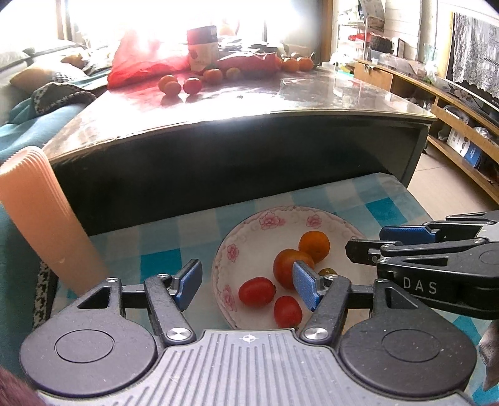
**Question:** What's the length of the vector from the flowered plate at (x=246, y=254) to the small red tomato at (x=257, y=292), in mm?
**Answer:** 58 mm

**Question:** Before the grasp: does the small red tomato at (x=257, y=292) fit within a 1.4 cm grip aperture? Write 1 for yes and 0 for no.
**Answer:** 0

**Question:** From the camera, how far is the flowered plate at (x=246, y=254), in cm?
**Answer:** 26.1 cm

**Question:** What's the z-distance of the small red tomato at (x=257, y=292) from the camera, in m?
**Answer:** 0.211 m

